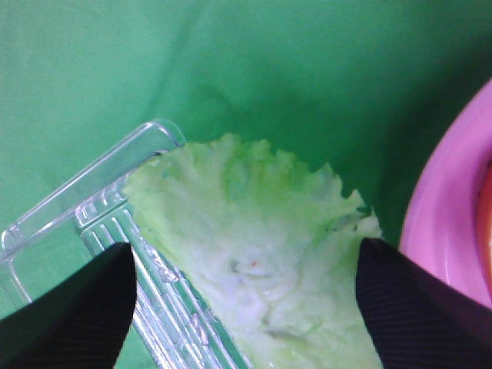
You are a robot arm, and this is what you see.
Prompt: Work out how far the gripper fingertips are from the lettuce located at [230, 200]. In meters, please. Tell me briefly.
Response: From the end effector fingertips to the lettuce located at [230, 200] it is 0.023 m.

